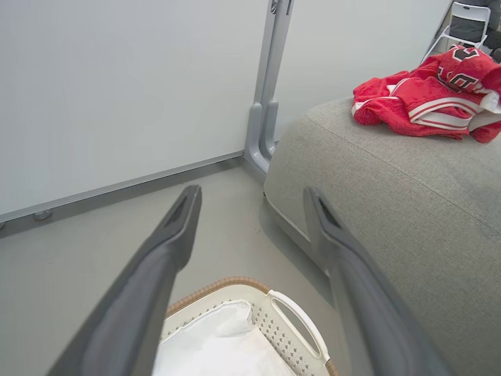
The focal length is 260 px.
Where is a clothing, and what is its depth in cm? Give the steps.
Position in the image: (449, 100)
Edges: (431, 134), (438, 55)
Span in the image = sqrt((438 - 431)^2 + (134 - 55)^2) = 79 px
Real span ≈ 13.1 cm
Depth = focal length * real span / span in the image = 260 * 13.1 / 79 = 43.1 cm
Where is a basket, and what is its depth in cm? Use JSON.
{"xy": [284, 340], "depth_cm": 41.4}
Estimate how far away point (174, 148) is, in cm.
72.0
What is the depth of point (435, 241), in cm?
36.0
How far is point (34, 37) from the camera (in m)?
0.420
